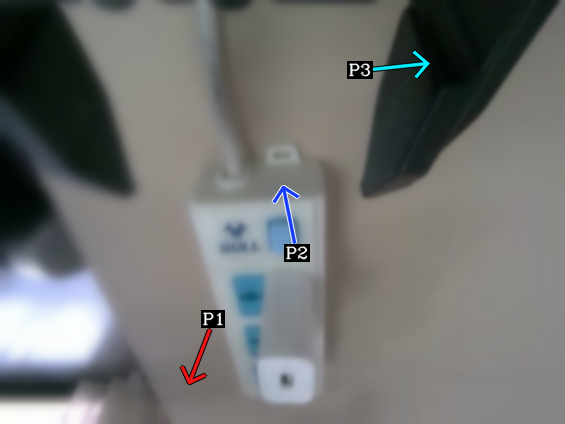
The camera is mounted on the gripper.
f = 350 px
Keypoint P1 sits 31.4 centimeters from the camera.
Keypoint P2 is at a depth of 14.9 centimeters.
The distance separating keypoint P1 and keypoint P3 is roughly 33.1 centimeters.
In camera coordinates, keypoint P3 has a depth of 6.1 centimeters.
